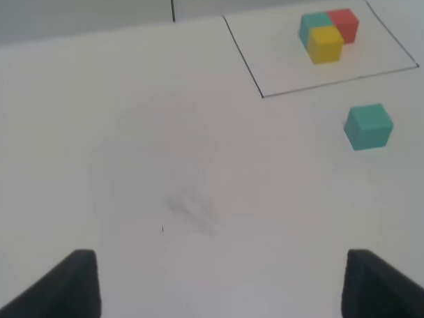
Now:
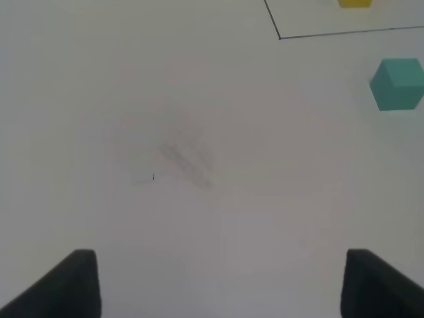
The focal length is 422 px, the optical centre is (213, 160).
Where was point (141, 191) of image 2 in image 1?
[153, 242]
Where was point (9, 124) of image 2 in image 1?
[37, 195]
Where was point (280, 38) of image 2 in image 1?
[263, 96]
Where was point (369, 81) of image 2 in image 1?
[344, 126]
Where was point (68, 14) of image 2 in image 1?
[80, 95]
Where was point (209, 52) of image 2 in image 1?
[202, 115]
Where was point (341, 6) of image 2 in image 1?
[314, 63]
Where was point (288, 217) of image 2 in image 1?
[281, 252]
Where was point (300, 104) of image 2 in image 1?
[284, 152]
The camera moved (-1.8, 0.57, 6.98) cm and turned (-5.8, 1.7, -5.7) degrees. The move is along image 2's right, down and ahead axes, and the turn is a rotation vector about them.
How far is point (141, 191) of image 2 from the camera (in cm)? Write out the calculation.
Match in image 1: (153, 242)
Lens distortion: small
Without the rotation = (153, 242) rotated by (5.8, -1.7, 5.7) degrees = (135, 192)
Parallax in x = 135 − 141 = -6 px, too small to triangulate
Depth by eye ≈ 39.7 cm
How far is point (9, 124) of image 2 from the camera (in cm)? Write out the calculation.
Match in image 1: (37, 195)
Lens distortion: small
Without the rotation = (37, 195) rotated by (5.8, -1.7, 5.7) degrees = (22, 134)
Parallax in x = 22 − 9 = 13 px
Pixels from centre = 22 − 213 = -191 px
Depth = (focal length × move right − pixels from centre × move ahead) ÷ parallax = (422 × (-1.8) − (-191) × 6.98) ÷ 13 = (-759.6 − (-1333.18)) ÷ 13 = 573.58 ÷ 13 = 44.1 cm
